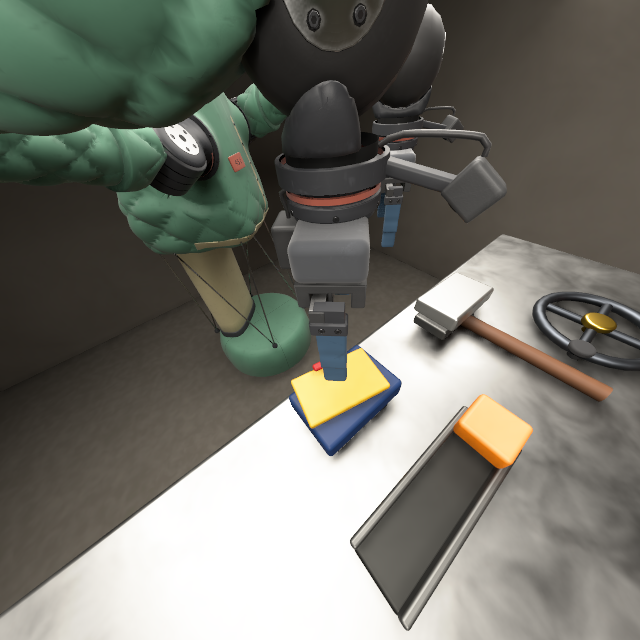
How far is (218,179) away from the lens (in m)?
0.680

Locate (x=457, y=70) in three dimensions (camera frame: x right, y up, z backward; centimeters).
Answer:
(65.7, 119.1, -110.8)

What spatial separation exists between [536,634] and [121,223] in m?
1.946

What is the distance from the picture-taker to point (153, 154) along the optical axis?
464 mm

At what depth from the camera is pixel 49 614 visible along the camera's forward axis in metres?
0.208

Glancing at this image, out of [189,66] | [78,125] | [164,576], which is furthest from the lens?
[164,576]

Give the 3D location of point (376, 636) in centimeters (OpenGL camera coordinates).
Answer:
(4.5, -25.1, -18.4)

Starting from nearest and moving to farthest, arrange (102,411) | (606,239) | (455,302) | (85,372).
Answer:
(455,302), (606,239), (102,411), (85,372)

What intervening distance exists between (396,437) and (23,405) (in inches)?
83.77

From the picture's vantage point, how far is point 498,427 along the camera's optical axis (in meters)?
0.225

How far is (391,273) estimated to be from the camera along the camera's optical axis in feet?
6.151

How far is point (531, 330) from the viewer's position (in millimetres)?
368

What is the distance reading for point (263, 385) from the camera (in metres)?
1.292

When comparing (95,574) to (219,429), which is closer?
(95,574)

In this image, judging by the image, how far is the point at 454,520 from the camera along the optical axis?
0.207 meters

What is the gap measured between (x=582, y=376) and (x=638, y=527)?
147mm

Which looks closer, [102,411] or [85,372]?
[102,411]

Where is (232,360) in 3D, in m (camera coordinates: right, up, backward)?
(-0.476, -0.220, -1.263)

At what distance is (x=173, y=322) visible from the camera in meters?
1.711

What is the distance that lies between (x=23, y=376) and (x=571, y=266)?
2593 mm

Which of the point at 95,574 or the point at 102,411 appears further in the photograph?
the point at 102,411

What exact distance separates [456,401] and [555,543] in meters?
0.138

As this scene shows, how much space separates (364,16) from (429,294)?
0.336 metres
